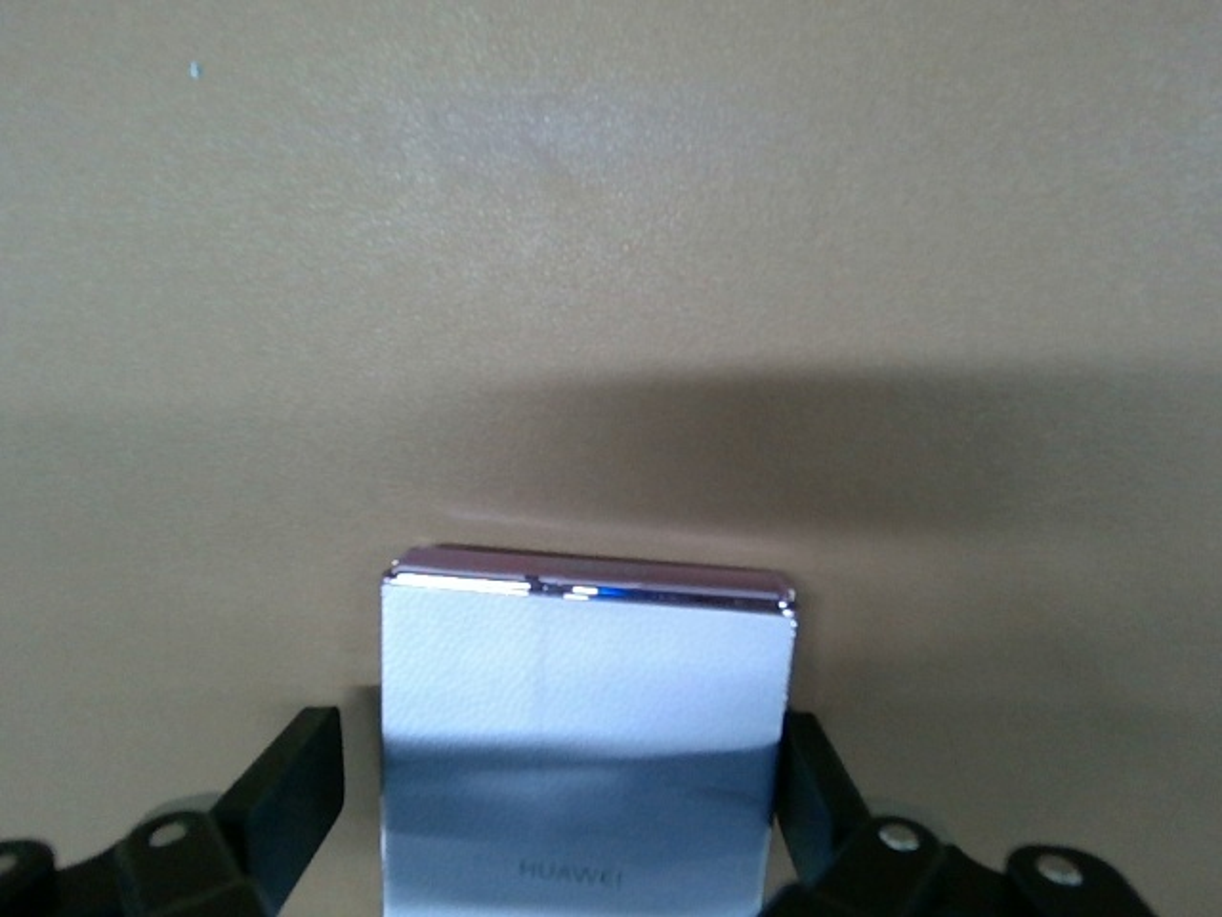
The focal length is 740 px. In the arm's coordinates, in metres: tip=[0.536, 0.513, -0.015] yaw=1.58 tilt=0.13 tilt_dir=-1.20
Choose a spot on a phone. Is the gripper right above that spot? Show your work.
Phone: at (587, 744)
Spot straight below the gripper: (567, 730)
Offset right in the image ≈ 0.009 m
Offset up in the image ≈ 0.014 m
Image right, in the arm's axes = (cos(yaw), sin(yaw)) = (cos(1.58), sin(1.58)) = (-0.009, 1.000)
Image up, in the arm's axes = (-sin(yaw), cos(yaw)) = (-1.000, -0.009)
Move = offset right · image right + offset up · image up = 0.009 · (-0.009, 1.000) + 0.014 · (-1.000, -0.009) = (-0.014, 0.009) m
Target = tip + move = (0.536, 0.513) + (-0.014, 0.009) = (0.522, 0.522) m
Distance to move = √((-0.014)² + 0.009²) = 0.017 m
Lined up (within 0.02 m)? 0.017 < 0.02, so yes
